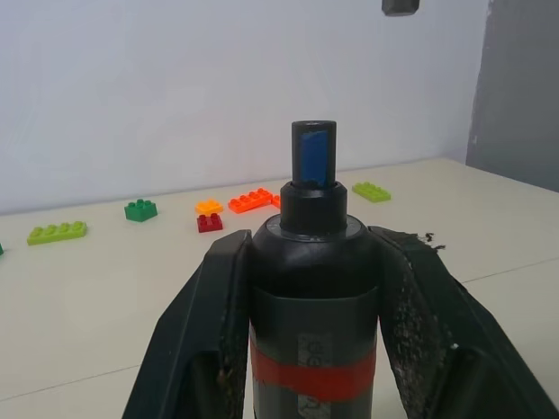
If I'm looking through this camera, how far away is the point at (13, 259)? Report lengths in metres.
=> Around 0.414 m.
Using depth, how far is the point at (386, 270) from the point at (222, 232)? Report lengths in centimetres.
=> Looks like 38.4 cm.
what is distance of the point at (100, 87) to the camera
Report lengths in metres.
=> The point at (100, 87) sits about 0.526 m away.
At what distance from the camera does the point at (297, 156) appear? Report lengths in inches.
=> Roughly 3.3 in from the viewpoint.
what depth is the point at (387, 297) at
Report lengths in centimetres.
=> That's 8.2 cm.
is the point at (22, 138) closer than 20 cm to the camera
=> no
